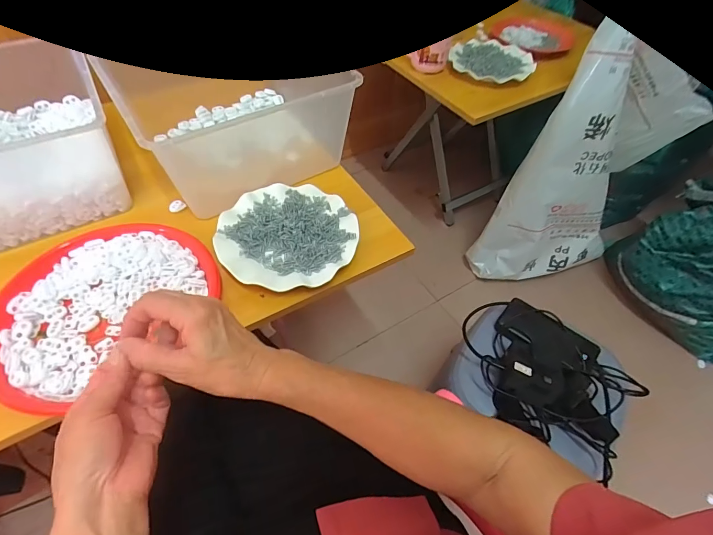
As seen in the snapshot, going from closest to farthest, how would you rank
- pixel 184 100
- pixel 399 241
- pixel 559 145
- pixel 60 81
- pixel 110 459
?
pixel 110 459 < pixel 399 241 < pixel 60 81 < pixel 559 145 < pixel 184 100

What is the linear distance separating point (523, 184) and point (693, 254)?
37.7 cm

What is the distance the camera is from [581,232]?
3.024 feet

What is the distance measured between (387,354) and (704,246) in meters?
0.744

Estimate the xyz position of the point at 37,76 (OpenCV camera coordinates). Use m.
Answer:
(-0.496, -0.297, 0.584)

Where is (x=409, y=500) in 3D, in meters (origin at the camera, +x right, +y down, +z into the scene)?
(0.047, 0.207, 0.334)

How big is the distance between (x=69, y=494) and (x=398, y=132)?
1173 mm

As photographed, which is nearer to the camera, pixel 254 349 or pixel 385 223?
pixel 254 349

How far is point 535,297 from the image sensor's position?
3.497 ft

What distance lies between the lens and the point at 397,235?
0.523m

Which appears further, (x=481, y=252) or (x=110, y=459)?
(x=481, y=252)

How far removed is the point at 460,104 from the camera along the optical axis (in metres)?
0.716

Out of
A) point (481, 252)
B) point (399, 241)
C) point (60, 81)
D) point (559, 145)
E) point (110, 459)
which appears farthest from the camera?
point (481, 252)

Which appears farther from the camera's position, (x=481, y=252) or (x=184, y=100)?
(x=481, y=252)

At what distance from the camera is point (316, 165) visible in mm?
658

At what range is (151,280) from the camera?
45.8 centimetres

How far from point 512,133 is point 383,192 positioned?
1.398ft

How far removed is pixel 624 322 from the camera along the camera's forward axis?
1.026 metres

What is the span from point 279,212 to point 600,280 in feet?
2.875

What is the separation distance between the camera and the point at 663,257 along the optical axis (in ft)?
2.730

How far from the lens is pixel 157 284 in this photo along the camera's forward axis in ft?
1.492

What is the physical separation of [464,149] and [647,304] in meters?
0.623

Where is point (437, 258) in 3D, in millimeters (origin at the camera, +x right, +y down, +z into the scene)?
(261, -28, 1204)
